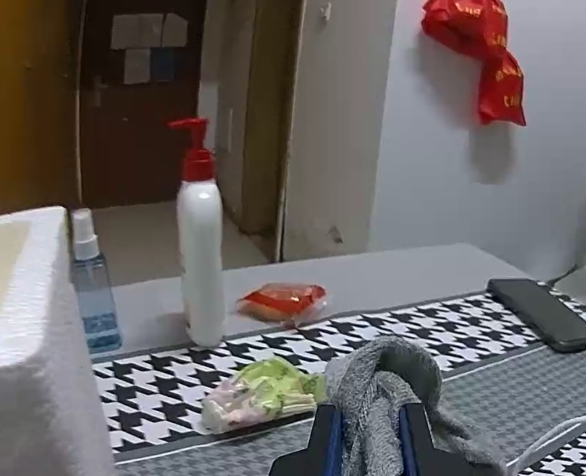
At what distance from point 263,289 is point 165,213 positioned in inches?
126.45

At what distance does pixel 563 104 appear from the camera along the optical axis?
5.455 ft

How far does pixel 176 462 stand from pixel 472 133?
1.58 m

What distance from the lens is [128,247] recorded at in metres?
2.81

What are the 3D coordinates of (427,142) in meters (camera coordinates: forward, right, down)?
(1.490, 0.461, -0.346)

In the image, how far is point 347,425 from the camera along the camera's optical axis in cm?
10.8

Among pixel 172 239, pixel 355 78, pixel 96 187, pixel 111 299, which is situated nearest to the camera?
pixel 111 299

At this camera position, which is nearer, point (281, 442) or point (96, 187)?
point (281, 442)

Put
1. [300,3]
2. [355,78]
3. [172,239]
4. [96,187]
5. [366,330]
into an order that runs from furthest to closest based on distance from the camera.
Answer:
[96,187]
[172,239]
[300,3]
[355,78]
[366,330]

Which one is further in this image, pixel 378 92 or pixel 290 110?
pixel 290 110

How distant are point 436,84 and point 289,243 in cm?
115.0

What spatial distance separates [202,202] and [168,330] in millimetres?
140

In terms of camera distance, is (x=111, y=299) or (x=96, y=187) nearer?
(x=111, y=299)

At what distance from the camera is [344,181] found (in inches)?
66.56

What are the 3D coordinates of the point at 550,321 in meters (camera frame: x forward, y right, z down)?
(0.430, 0.286, 0.088)

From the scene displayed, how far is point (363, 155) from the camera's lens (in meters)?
1.54

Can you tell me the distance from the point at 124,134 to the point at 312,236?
2.40m

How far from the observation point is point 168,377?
0.35 m

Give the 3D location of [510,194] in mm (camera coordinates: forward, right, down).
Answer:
(1709, 900, -203)

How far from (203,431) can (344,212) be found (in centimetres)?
144.7

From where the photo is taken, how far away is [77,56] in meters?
3.17

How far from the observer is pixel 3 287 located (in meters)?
0.22

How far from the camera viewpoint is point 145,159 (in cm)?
372.4
